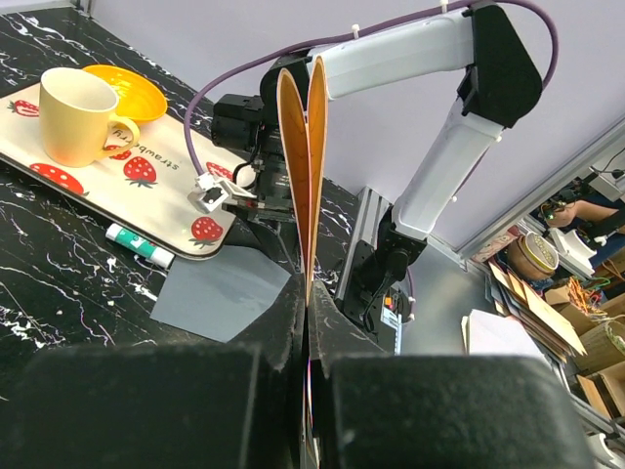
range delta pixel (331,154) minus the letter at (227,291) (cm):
37.2
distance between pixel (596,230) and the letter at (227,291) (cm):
135.2
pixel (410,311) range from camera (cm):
69.0
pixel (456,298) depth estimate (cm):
81.2
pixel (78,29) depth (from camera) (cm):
70.6
